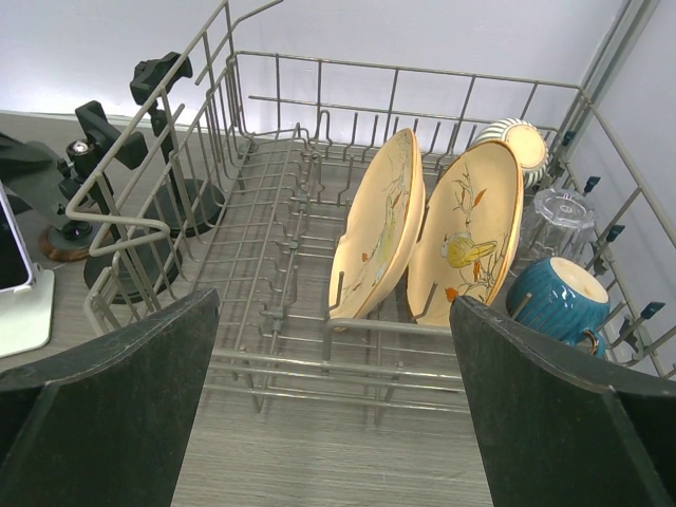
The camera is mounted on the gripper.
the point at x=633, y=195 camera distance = 0.430 m
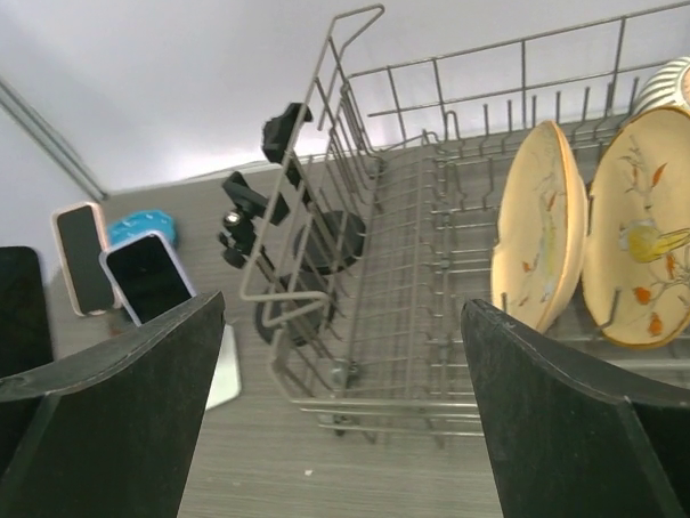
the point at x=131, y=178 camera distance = 0.959 m
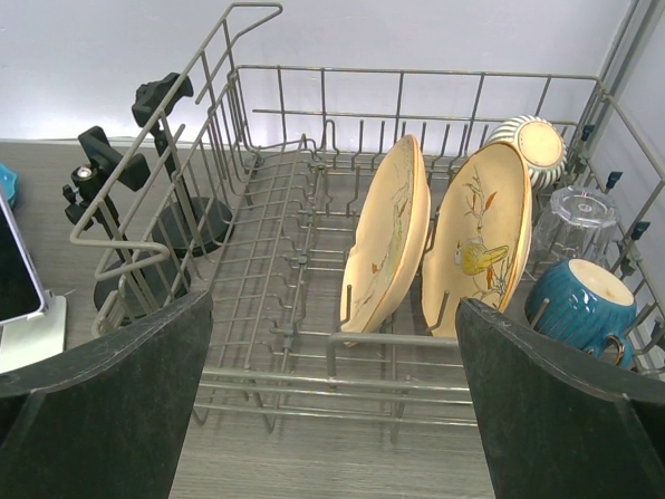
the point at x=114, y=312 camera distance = 0.338 m
